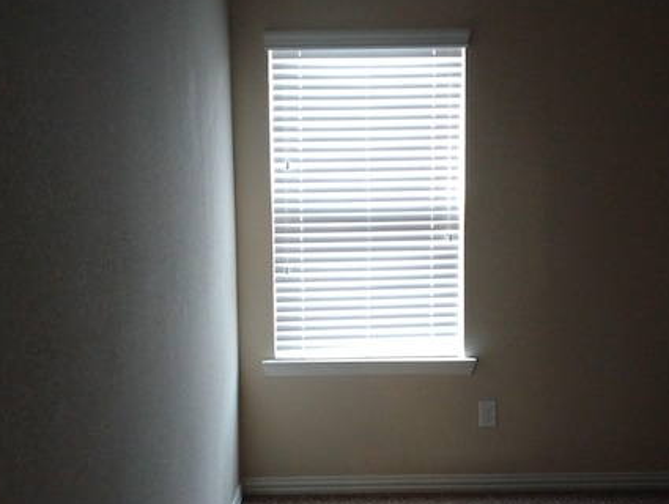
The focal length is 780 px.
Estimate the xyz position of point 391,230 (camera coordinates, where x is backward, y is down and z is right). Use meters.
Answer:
(-3.63, -0.10, 0.26)

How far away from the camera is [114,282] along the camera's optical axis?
166 centimetres

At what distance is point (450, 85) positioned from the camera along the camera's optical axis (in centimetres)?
359

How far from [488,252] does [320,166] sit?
874 mm

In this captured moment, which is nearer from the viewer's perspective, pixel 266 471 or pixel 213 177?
pixel 213 177

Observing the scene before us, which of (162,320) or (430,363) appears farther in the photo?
(430,363)

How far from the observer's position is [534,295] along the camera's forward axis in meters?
3.60

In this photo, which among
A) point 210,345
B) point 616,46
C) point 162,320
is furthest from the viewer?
point 616,46

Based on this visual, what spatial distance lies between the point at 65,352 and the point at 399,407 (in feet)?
8.10

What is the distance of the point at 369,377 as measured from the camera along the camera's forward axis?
3623 mm

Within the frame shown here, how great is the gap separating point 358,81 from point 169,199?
1.60m

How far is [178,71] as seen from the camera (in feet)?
7.83

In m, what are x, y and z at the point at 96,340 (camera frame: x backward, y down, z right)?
(-1.53, 0.17, -0.47)

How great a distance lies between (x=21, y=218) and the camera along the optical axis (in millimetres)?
1168

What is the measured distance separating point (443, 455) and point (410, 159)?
140 centimetres

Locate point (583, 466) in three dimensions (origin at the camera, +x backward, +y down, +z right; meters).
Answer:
(-3.63, 1.02, 1.18)

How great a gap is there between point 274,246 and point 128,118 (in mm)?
1856

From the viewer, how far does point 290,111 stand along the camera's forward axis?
11.8ft

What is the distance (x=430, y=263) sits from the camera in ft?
11.9

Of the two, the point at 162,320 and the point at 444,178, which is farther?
the point at 444,178

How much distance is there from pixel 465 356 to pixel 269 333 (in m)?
0.92

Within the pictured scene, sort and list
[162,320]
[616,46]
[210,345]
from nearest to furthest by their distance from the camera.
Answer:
1. [162,320]
2. [210,345]
3. [616,46]

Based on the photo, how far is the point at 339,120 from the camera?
3.59m
